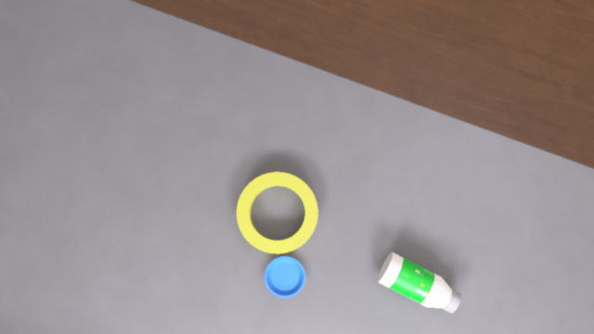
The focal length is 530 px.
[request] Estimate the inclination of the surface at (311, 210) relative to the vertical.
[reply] ~90 degrees.
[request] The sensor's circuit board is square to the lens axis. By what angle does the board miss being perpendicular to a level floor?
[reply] ~84 degrees.
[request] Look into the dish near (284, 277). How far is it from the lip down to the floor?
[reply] ~7 mm.
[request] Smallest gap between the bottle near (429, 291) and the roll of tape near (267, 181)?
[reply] ~107 mm.
